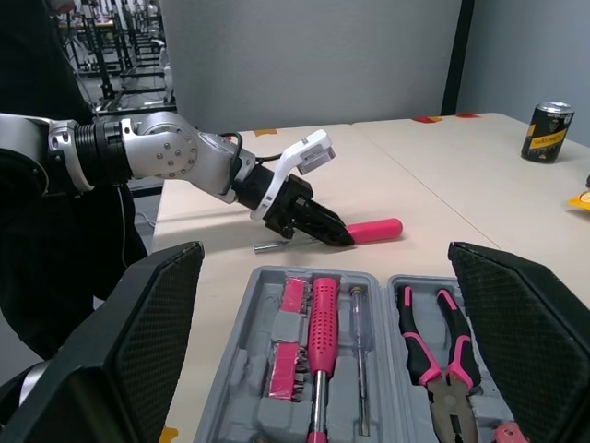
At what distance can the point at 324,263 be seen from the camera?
381 millimetres

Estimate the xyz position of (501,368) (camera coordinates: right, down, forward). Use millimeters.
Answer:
(45, 32, 77)

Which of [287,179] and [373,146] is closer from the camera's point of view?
[287,179]

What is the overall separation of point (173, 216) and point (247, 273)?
6.85 inches

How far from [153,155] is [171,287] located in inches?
10.81

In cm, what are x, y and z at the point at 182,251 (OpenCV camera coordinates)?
(-2.7, 0.8, 8.8)

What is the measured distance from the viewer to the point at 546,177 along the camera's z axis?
53.6 cm

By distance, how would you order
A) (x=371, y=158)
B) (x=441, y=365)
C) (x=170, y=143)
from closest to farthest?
(x=441, y=365), (x=170, y=143), (x=371, y=158)

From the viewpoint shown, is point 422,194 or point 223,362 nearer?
point 223,362

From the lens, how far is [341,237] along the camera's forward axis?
0.40 metres

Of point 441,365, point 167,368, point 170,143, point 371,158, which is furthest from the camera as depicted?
point 371,158

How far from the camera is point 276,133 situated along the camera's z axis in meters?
0.75

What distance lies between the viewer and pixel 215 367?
278 millimetres

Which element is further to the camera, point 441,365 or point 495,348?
point 441,365

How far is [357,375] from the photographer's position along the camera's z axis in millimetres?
253

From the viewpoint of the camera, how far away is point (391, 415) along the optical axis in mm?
224

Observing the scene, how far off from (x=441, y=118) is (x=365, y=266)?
559 mm

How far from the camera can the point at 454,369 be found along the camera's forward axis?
0.813ft

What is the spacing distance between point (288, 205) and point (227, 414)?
0.670 ft

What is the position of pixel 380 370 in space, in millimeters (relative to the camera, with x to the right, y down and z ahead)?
(61, 106, 250)

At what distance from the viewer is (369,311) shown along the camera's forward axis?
30.2cm

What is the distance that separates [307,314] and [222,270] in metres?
0.12
